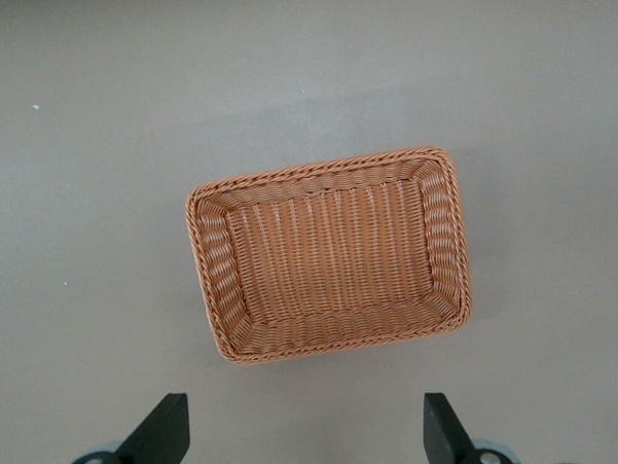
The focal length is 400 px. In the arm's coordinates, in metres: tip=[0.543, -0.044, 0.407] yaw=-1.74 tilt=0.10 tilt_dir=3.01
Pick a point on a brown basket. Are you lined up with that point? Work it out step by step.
Brown basket: at (336, 254)
Where the gripper would land: (323, 241)
Error right in the picture ≈ 0.017 m
Error up in the picture ≈ -0.018 m
Picture right, in the arm's axes = (cos(yaw), sin(yaw)) = (cos(-1.74), sin(-1.74)) = (-0.168, -0.986)
Picture up, in the arm's axes = (-sin(yaw), cos(yaw)) = (0.986, -0.168)
Move = error right · picture right + error up · picture up = 0.017 · (-0.168, -0.986) + (-0.018) · (0.986, -0.168) = (-0.021, -0.014) m
New position = tip + move = (0.543, -0.044) + (-0.021, -0.014) = (0.522, -0.058) m
Distance to move = √((-0.021)² + (-0.014)²) = 0.025 m
Lined up (within 0.02 m)? 0.025 ≥ 0.02, so no
